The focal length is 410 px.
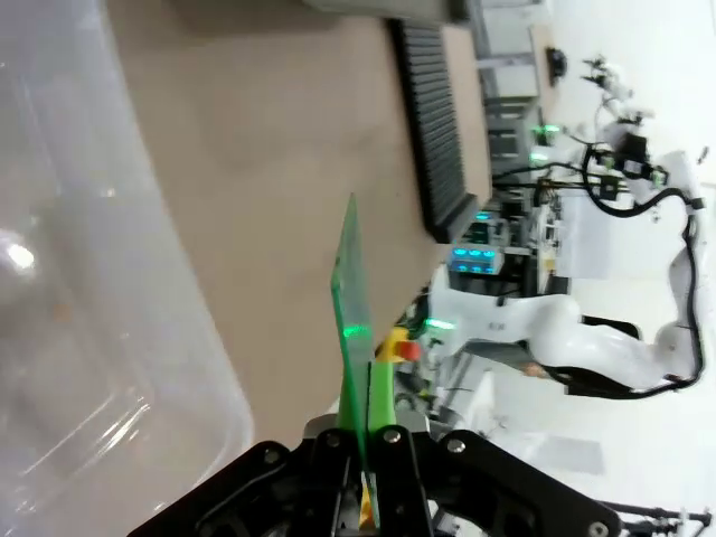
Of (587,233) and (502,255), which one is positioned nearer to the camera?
(587,233)

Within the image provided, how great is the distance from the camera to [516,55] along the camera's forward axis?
2.049 m

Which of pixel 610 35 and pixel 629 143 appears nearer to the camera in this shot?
pixel 629 143

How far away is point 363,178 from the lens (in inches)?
20.48

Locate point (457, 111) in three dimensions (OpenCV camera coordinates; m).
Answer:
(0.199, -0.328, 0.756)

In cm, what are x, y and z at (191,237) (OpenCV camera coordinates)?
(-13.7, -3.0, 31.6)

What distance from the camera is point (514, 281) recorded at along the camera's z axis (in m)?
3.101

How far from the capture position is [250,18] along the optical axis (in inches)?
12.88

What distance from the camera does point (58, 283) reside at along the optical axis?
22.1 centimetres

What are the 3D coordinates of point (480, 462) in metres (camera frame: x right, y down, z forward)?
(0.033, 0.050, 0.097)

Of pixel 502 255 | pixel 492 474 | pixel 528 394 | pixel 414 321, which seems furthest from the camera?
pixel 528 394

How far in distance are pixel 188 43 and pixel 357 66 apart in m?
0.257

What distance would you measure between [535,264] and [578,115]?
2.106m

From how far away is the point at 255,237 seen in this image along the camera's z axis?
14.85 inches

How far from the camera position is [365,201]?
1.736ft

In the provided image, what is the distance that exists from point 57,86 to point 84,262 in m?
0.121

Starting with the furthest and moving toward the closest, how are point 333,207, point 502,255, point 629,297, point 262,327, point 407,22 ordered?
point 629,297, point 502,255, point 407,22, point 333,207, point 262,327

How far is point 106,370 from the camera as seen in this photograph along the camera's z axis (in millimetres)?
256

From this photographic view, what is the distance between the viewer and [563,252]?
8.011 feet

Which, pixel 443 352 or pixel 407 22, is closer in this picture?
pixel 407 22

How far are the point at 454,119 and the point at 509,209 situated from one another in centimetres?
202.4

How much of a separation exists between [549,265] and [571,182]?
22.38 inches

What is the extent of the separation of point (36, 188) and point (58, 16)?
0.112m
